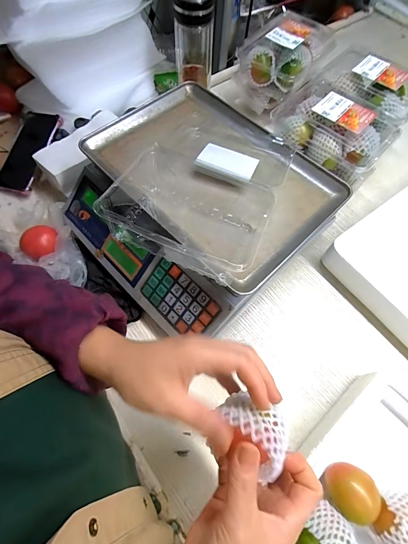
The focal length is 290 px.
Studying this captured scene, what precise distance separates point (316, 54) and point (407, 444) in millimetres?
646

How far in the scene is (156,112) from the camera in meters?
0.466

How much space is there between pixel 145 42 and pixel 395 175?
0.567 meters

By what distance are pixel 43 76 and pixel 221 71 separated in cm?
39.2

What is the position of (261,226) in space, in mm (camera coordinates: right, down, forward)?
(76, -59, 375)

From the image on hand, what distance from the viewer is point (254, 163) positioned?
0.417 meters

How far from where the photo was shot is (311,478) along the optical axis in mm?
222

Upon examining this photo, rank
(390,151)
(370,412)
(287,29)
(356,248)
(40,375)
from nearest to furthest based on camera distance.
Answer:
(40,375) < (370,412) < (356,248) < (287,29) < (390,151)

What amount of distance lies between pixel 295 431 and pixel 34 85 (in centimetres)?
75.5

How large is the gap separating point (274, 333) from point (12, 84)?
28.09 inches

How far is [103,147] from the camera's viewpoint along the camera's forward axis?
43.5cm

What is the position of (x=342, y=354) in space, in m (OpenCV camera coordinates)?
(0.204, 0.121, 0.421)

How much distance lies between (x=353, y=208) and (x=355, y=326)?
0.764ft

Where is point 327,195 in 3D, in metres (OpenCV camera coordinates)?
(0.176, -0.109, 0.407)

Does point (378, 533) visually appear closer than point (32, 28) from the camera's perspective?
Yes

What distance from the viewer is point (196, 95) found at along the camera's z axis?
0.488m

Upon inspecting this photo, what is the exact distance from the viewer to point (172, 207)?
384 mm

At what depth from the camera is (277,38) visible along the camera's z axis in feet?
1.712

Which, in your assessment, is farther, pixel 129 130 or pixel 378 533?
pixel 129 130

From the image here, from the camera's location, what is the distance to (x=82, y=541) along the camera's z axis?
18.1 centimetres

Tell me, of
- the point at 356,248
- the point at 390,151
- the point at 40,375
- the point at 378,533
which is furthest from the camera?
the point at 390,151

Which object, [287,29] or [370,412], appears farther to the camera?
[287,29]

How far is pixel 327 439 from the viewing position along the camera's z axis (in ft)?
1.063
